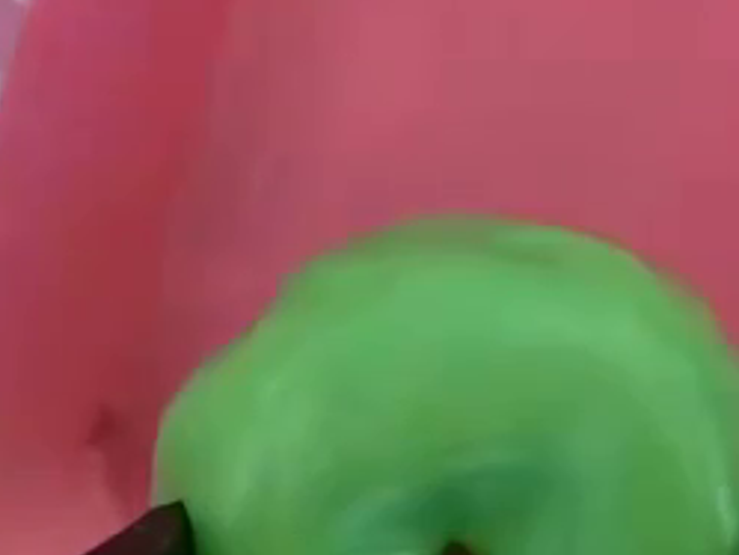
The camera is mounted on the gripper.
1. depth of the point at [514, 476]
Measure in cm.
Roughly 9.1 centimeters.
2. Which one is closer up, the point at [511, 535] or the point at [737, 164]?
The point at [511, 535].
3. Give me the direct distance from the point at [494, 72] to the point at [511, 535]. Measure in cm.
Roughly 12.1 centimeters.
4. How far apart are the point at [514, 476] and the point at [402, 416] in real space, point to point in cm?
Roughly 1.2 centimeters.
5. Measured from the camera, is the point at [577, 221] farther than the point at [402, 416]? Reply YES or NO.
YES.
6. What's the range from the camera to the point at [494, 72] in cm?
Roughly 19.3 centimeters.
